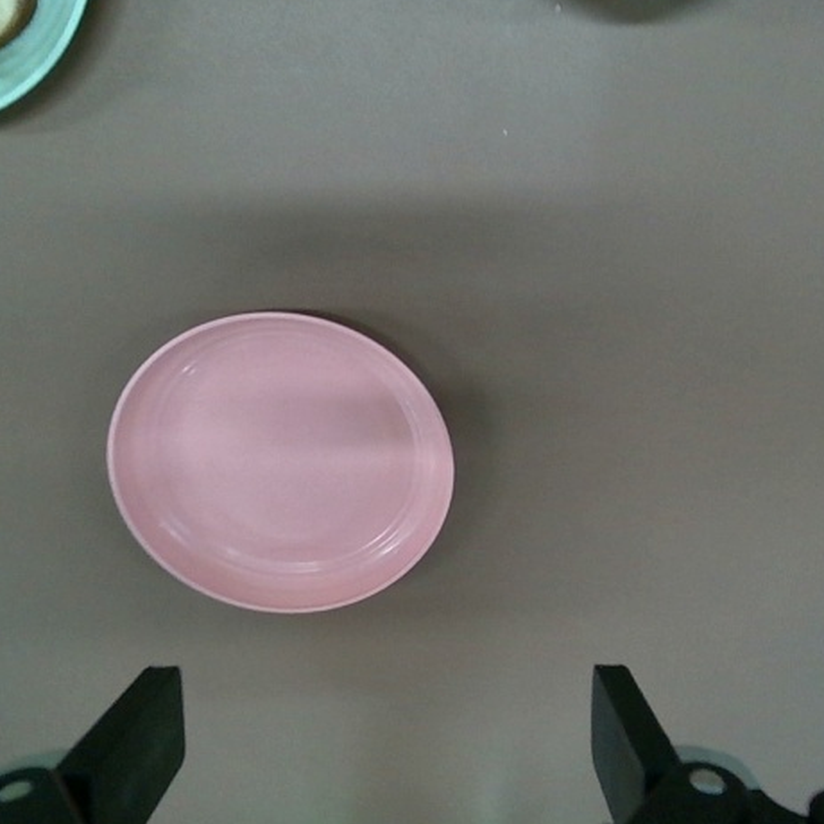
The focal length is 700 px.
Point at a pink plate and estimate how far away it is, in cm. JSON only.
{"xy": [278, 454], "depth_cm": 42.0}
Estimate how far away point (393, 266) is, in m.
0.38
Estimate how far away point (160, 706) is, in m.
0.14
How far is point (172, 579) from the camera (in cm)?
45.5
